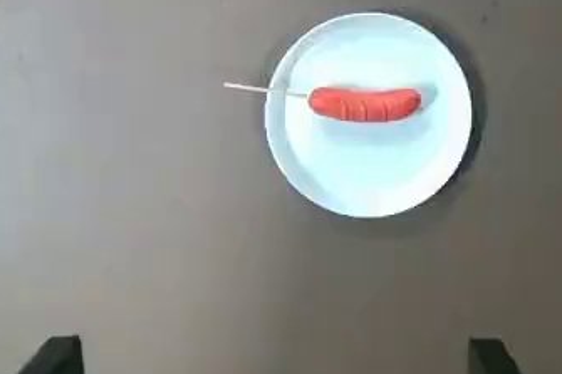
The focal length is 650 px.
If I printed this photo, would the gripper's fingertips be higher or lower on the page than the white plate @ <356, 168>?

lower

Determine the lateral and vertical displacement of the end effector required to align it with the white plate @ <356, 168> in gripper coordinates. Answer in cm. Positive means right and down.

[4, 4]

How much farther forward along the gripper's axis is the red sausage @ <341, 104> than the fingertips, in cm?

42

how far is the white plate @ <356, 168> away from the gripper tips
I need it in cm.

45

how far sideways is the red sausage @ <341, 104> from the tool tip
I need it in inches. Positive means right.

1

